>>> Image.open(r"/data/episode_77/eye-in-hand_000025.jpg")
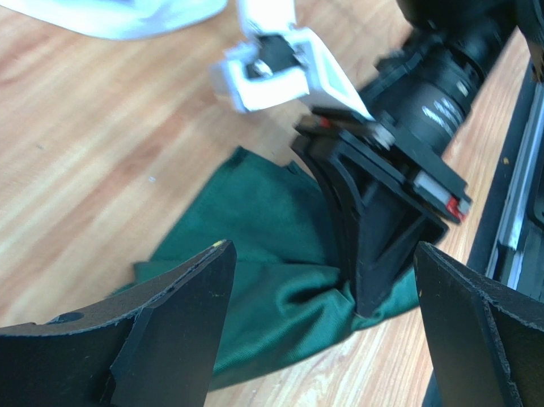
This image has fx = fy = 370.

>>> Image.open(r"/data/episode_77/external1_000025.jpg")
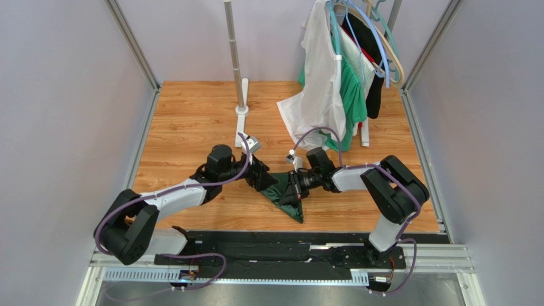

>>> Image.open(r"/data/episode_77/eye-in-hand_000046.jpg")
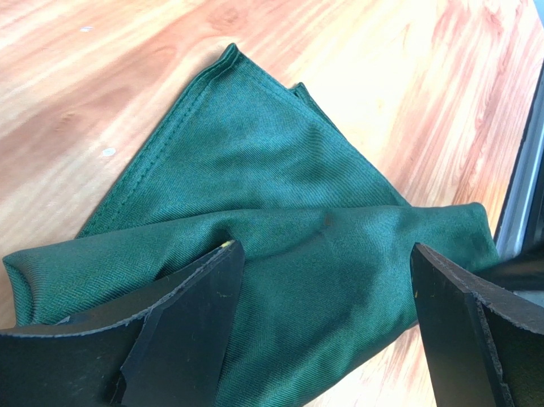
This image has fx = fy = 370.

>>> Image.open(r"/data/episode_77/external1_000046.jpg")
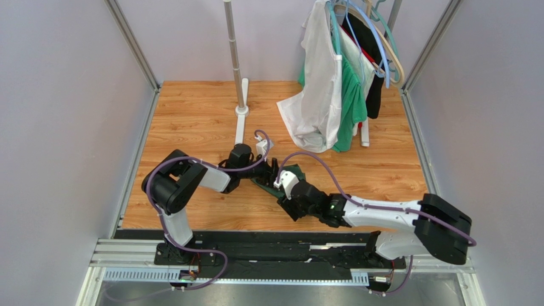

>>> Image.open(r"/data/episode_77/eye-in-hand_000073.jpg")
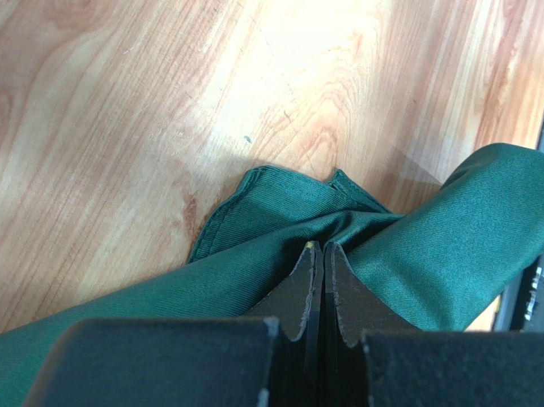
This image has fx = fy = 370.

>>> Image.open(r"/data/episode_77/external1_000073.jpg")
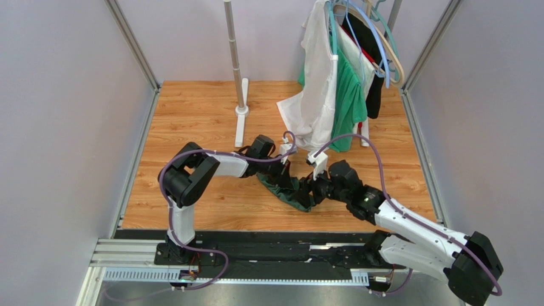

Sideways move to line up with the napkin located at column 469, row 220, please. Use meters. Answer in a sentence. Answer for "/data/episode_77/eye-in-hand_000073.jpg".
To be in line with the napkin located at column 469, row 220, the fingertips should slide 0.060 m to the right.
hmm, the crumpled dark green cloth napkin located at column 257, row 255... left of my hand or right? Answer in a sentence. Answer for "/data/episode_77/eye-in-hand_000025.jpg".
The lateral correction needed for the crumpled dark green cloth napkin located at column 257, row 255 is to the left.
